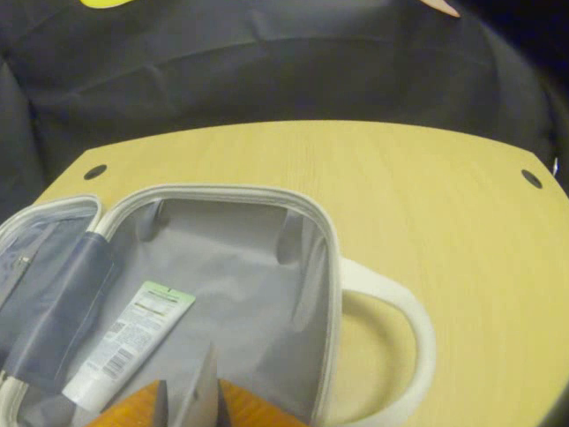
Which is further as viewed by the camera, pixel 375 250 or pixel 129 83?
pixel 129 83

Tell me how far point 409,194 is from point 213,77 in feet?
1.827

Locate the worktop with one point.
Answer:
[482,245]

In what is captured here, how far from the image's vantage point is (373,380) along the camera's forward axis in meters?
0.189

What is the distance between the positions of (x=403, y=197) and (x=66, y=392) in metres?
0.446

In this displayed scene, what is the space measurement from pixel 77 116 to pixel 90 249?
79.0 centimetres

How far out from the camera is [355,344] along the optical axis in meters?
0.217

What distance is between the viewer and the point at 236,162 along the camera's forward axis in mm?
470

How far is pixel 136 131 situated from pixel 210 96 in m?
0.265

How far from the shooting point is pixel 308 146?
0.501 m

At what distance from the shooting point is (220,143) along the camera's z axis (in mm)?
550

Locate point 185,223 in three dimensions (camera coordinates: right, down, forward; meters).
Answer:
(-0.100, 0.010, 0.287)

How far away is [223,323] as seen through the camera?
226 millimetres

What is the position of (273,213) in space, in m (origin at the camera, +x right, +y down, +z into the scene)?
(-0.009, 0.000, 0.266)

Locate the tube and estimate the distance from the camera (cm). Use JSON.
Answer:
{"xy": [129, 343], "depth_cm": 19.4}

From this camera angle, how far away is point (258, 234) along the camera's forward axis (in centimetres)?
27.7

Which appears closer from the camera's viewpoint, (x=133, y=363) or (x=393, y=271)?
(x=133, y=363)

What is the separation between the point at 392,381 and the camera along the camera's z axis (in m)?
0.186

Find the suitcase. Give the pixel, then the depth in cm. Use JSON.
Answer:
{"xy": [234, 194], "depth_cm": 26.4}

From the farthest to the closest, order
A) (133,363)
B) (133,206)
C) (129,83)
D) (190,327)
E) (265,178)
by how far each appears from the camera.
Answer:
1. (129,83)
2. (265,178)
3. (133,206)
4. (190,327)
5. (133,363)
